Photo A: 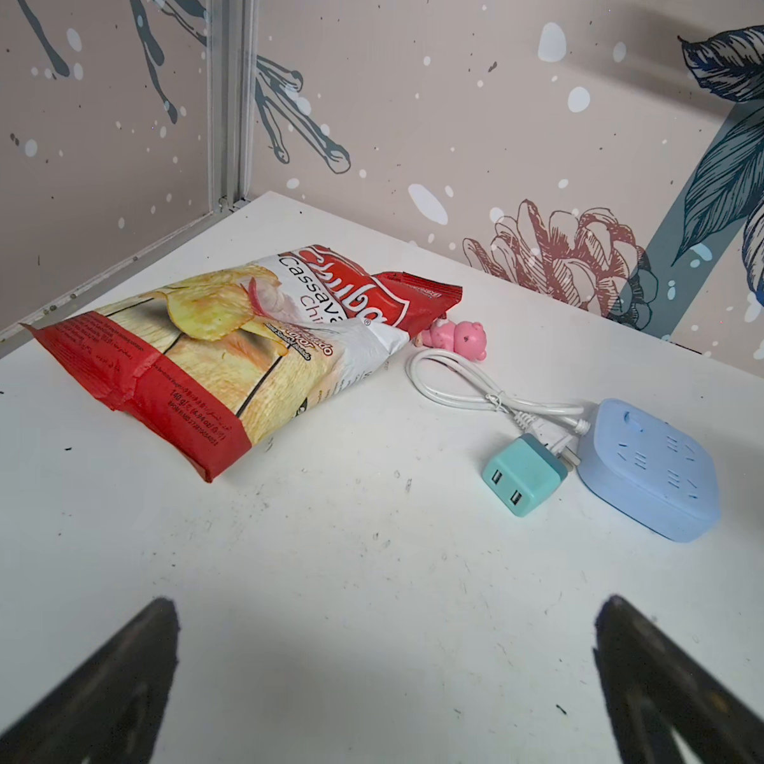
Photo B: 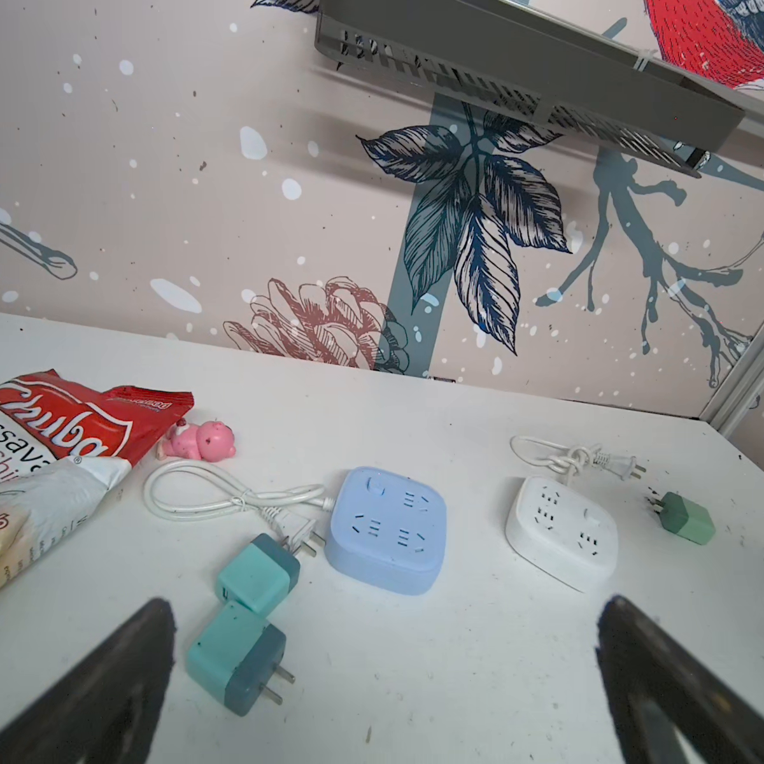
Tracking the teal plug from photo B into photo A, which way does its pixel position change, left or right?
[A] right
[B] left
[A] right

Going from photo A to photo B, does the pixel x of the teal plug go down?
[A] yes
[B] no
[A] yes

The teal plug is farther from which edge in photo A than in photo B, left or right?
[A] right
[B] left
[B] left

